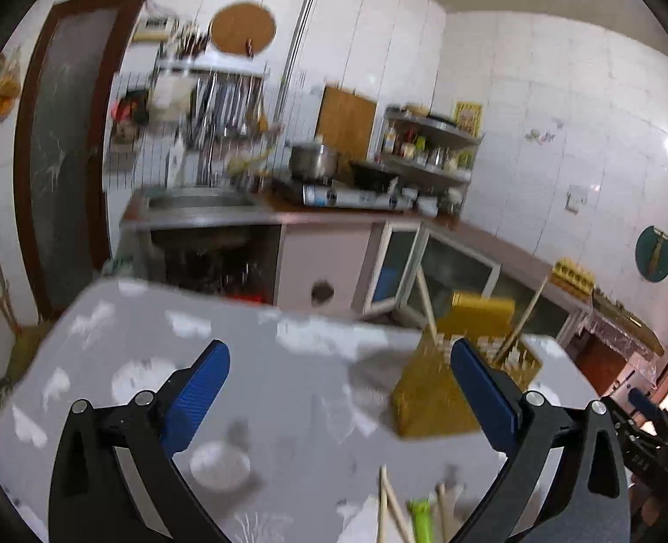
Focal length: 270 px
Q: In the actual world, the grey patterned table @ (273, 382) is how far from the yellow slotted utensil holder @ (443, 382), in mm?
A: 208mm
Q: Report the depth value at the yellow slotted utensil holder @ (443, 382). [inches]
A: 9.0in
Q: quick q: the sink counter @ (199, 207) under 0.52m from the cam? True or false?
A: false
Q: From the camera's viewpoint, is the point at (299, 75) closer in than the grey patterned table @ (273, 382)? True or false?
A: false
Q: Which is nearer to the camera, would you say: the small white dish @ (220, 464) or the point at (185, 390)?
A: the point at (185, 390)
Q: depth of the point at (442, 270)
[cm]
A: 151.6cm
